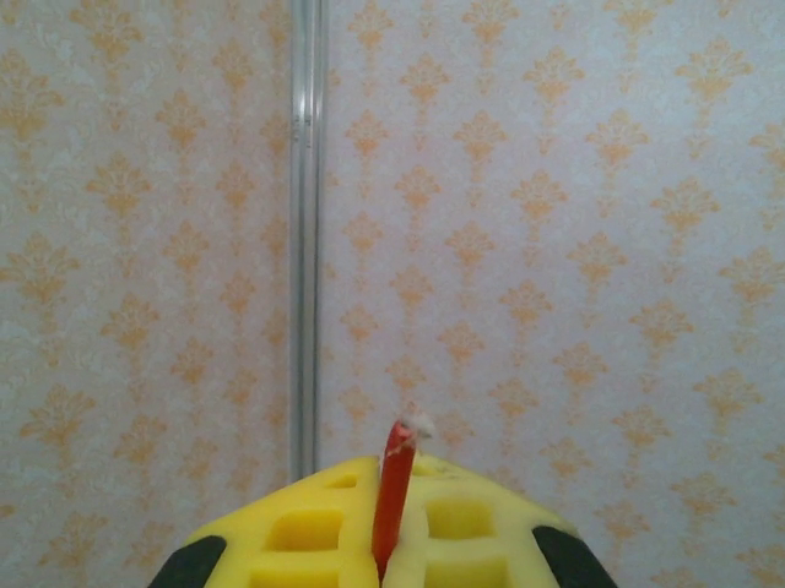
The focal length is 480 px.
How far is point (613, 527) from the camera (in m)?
0.57
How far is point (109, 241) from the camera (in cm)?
41.1
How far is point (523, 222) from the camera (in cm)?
54.5
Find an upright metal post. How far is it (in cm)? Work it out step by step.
Pixel: (306, 233)
Edge pixels: (290, 240), (320, 240)
Size in the image = 320 - 290 = 30 px
True size: about 3.9 cm
Depth = focal length * true size / size in the image = 480 * 3.9 / 30 = 62.4 cm
